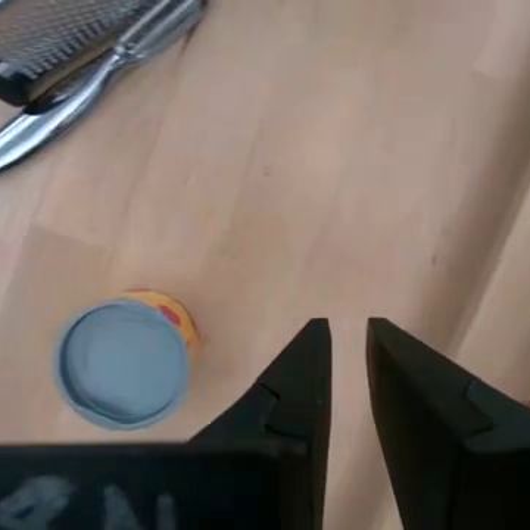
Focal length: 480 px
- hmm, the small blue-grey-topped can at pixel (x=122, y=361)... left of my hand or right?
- Left
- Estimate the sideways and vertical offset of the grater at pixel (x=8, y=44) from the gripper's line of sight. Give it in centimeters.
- Left 13.3 cm / up 7.2 cm
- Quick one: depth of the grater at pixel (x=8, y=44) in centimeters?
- 19.6 cm
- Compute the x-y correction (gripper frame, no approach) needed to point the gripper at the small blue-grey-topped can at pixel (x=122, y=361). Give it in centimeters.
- Left 9.9 cm / down 7.1 cm
